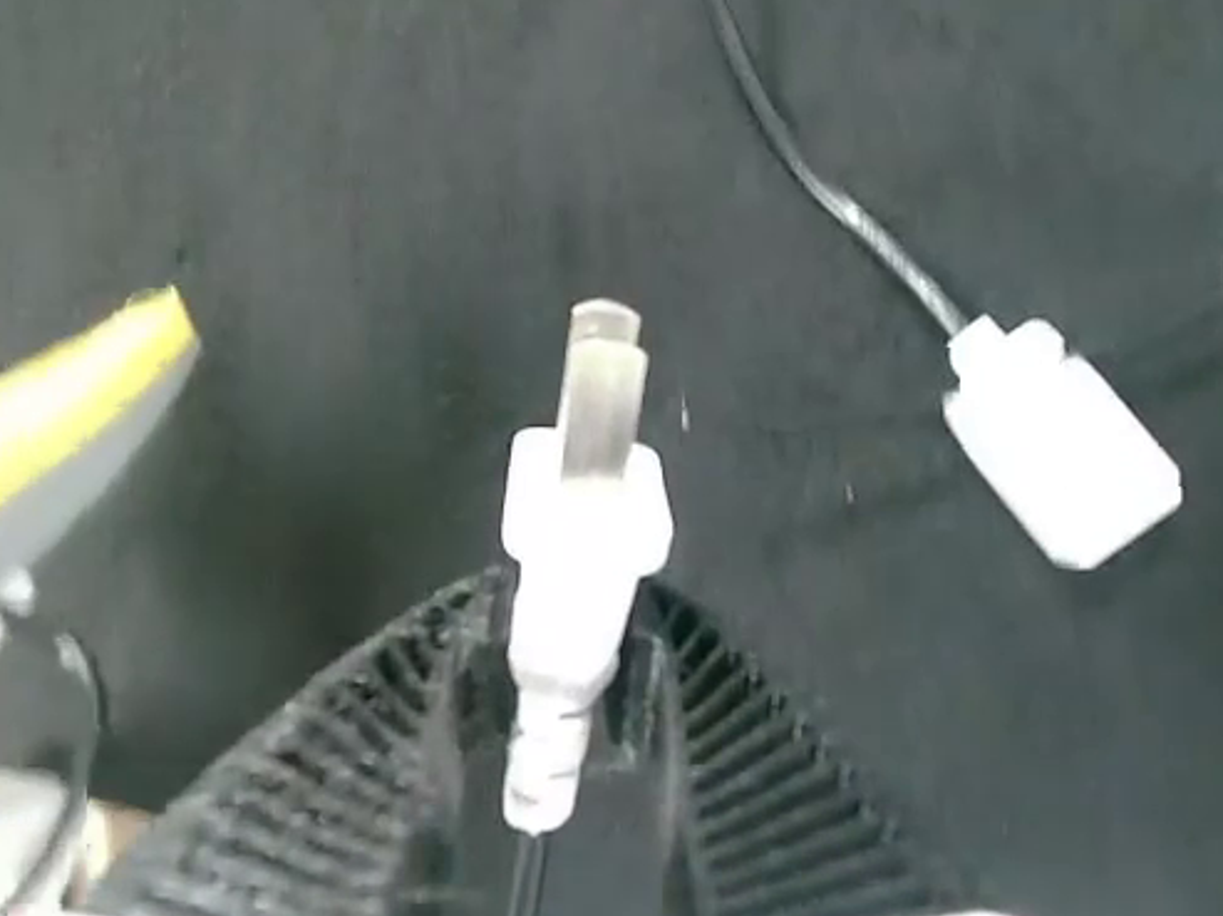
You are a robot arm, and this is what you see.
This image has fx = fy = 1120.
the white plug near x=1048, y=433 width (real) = 0.033 m
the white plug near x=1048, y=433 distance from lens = 0.249 m
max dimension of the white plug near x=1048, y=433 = 0.059 m
